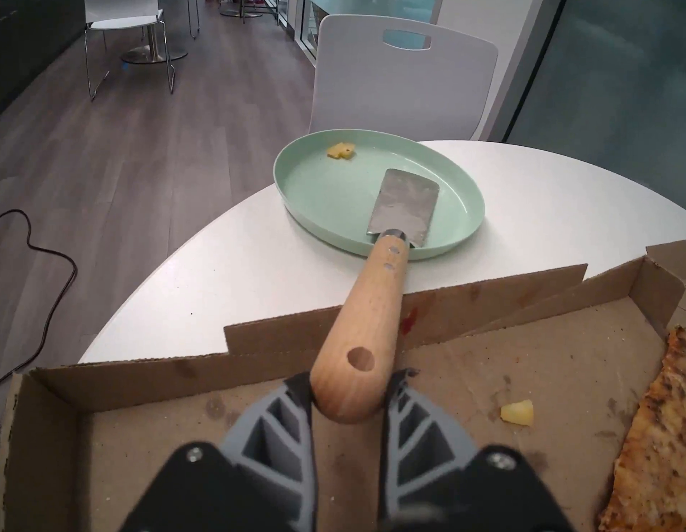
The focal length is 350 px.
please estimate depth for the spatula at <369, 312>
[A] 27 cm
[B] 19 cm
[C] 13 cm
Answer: [C]
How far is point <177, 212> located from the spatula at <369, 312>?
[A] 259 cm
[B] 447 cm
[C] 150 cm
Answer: [C]
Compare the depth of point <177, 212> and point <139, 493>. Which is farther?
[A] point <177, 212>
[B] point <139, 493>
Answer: [A]
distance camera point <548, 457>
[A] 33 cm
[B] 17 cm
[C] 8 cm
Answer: [B]
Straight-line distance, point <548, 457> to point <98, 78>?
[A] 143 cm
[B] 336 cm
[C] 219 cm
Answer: [B]
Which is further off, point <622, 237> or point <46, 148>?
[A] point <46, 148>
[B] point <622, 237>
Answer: [A]
